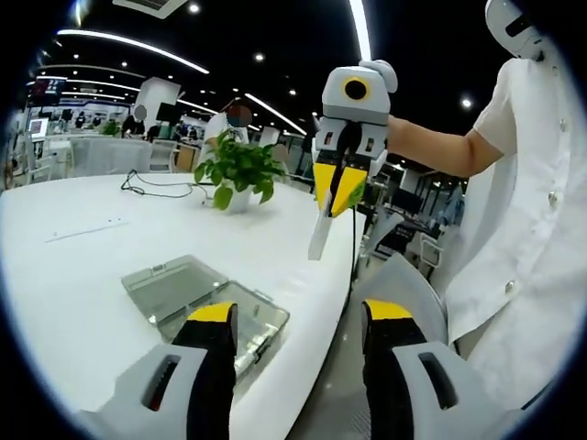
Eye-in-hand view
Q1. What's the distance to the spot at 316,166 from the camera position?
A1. 168 mm.

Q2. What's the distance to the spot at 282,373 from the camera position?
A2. 201 mm.

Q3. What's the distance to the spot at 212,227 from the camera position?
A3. 556 mm.

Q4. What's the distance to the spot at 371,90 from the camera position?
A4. 156 mm.

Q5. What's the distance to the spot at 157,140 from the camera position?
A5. 2149 mm.

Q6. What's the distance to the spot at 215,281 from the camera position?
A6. 304 mm.

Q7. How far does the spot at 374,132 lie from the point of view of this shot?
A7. 184 mm.

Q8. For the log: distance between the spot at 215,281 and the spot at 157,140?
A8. 2977 mm.

